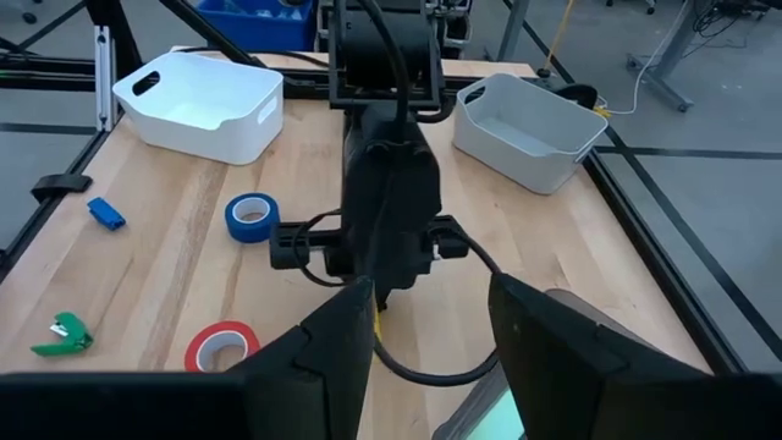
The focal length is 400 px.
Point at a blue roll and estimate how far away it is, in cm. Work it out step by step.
Position in the image: (251, 209)
Edges: (225, 218), (279, 218)
Apparent span = 279 − 225 = 54 px
True span ≈ 6.0 cm
Distance = focal length × true span ÷ apparent span = 400 × 6.0 ÷ 54 = 44.4 cm
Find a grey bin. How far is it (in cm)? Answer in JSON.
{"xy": [528, 132], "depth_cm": 65.4}
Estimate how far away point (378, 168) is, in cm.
23.9
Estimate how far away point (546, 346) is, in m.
0.074
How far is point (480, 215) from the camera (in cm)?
52.6
